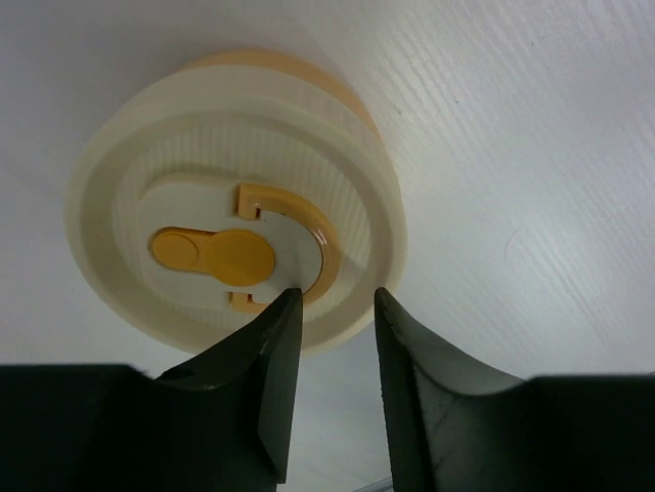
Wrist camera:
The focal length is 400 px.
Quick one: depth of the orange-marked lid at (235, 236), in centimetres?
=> I'd estimate 13.2 centimetres.
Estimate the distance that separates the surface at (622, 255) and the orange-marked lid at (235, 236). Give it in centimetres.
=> My estimate is 20.7 centimetres.
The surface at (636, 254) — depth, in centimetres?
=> 21.5 centimetres.
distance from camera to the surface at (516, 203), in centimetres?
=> It's 19.6 centimetres away.
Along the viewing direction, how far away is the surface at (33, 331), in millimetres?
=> 251 millimetres or so.
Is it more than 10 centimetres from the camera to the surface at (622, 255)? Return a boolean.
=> true
